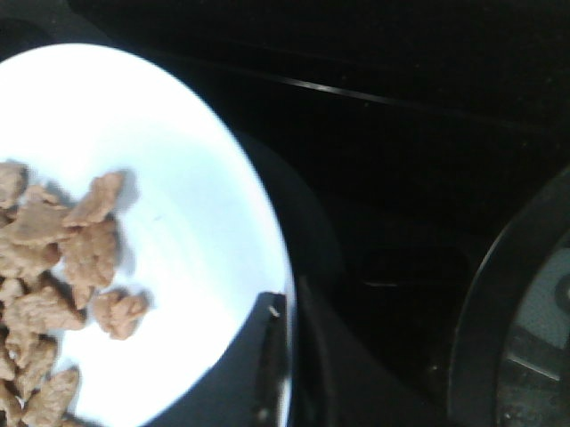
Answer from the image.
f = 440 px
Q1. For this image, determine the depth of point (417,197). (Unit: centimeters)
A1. 15.0

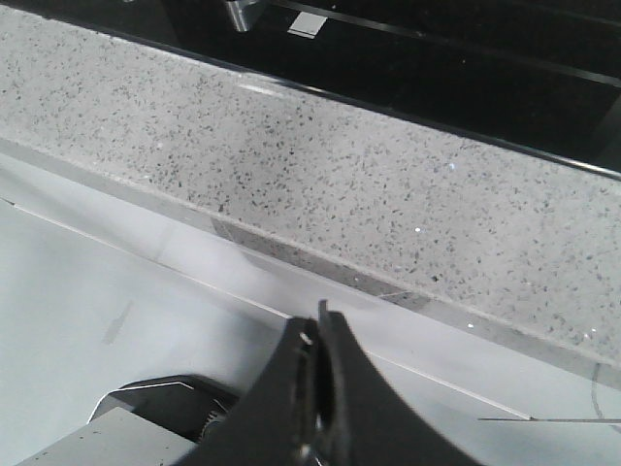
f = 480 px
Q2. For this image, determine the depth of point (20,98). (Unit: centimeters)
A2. 29.3

